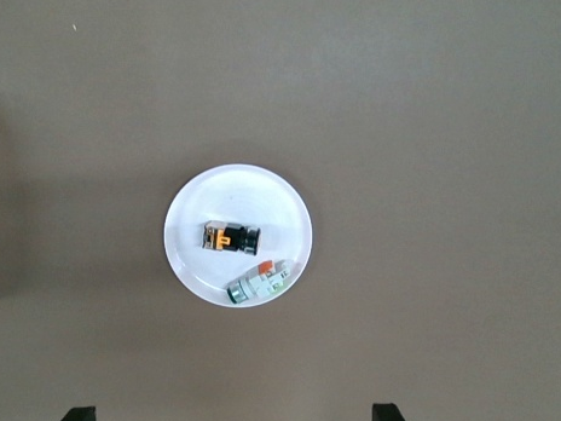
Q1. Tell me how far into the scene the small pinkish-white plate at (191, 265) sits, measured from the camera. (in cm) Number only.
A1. 59.8

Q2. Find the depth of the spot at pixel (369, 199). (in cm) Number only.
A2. 59.9

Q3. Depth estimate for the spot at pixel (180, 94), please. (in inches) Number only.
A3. 22.0

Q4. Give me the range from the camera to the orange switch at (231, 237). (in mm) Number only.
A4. 560

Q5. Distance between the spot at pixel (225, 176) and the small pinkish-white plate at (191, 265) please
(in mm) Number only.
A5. 125

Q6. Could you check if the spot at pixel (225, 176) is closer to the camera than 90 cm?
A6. yep

